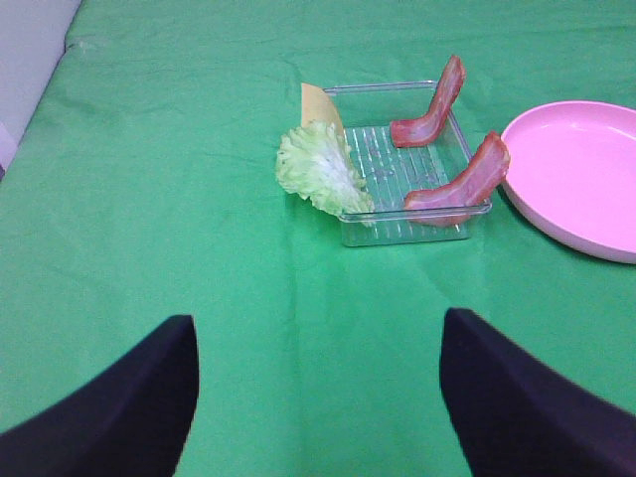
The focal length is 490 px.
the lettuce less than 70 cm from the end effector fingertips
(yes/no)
Yes
